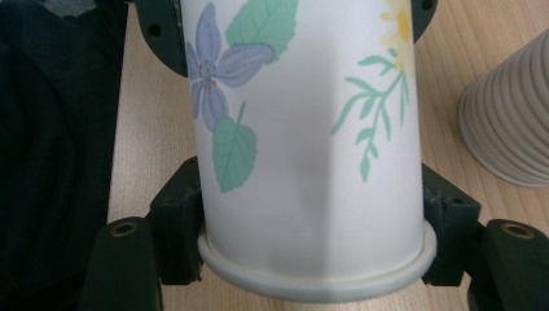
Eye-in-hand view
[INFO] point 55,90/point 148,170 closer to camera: Point 148,170
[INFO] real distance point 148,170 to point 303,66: 4.9 in
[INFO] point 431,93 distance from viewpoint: 6.8 in
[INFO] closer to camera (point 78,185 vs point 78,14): Point 78,185
